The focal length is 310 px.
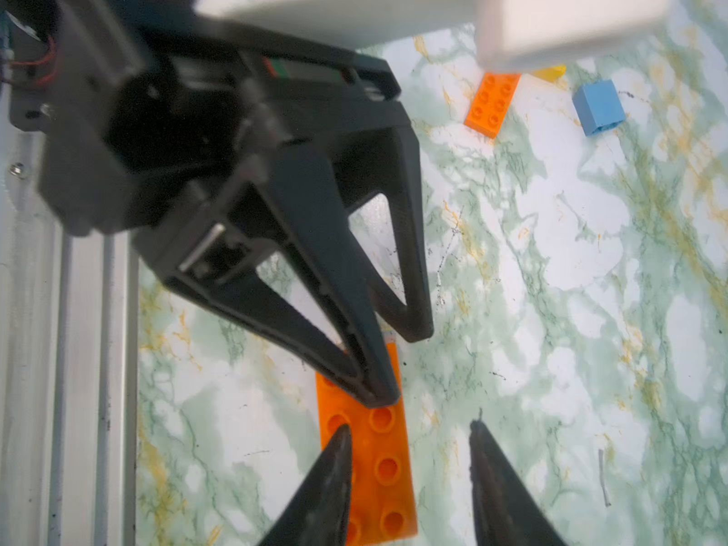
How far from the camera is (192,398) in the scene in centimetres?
24.8

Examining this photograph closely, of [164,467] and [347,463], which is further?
[164,467]

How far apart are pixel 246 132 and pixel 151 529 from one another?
28.5 centimetres

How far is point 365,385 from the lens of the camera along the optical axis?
0.333 ft

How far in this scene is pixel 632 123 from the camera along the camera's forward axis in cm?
26.6

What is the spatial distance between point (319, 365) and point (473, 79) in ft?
0.941

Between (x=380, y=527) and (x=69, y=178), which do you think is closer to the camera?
(x=69, y=178)

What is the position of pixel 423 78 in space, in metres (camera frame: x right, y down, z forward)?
(0.057, -0.169, 0.274)

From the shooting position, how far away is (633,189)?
0.259 m

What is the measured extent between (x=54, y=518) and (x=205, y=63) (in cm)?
31.7

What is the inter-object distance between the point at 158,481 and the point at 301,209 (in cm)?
26.4

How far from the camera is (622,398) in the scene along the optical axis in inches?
9.40

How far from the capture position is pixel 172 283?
9.8 centimetres

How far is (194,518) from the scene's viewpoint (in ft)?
0.783

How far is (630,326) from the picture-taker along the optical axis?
0.245 meters

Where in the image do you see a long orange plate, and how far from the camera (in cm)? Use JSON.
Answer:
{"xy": [388, 468], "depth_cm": 10.8}

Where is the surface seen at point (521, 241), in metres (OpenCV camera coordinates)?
(0.141, -0.026, 0.256)
